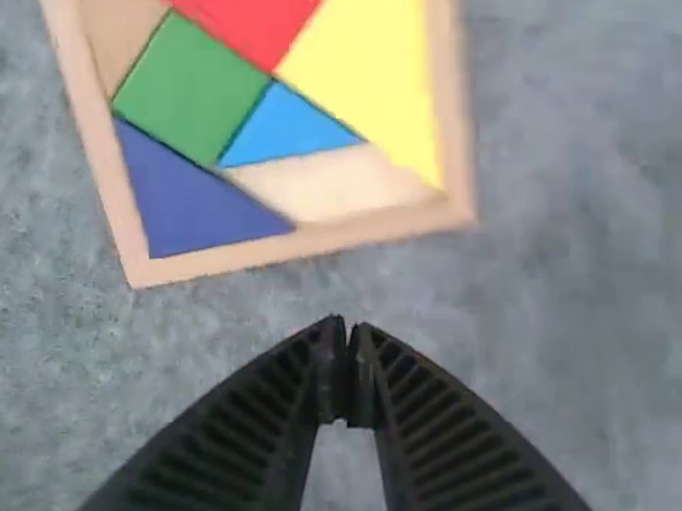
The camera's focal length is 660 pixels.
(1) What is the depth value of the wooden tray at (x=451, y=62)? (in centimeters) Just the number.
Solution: 22.7
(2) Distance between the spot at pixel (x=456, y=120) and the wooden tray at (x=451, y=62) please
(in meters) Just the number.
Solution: 0.021
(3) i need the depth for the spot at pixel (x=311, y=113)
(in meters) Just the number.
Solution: 0.226
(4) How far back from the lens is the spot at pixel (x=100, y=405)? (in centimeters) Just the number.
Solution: 25.8
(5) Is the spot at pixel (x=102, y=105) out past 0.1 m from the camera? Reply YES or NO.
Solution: YES
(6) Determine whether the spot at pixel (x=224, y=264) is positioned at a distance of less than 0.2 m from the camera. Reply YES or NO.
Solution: NO
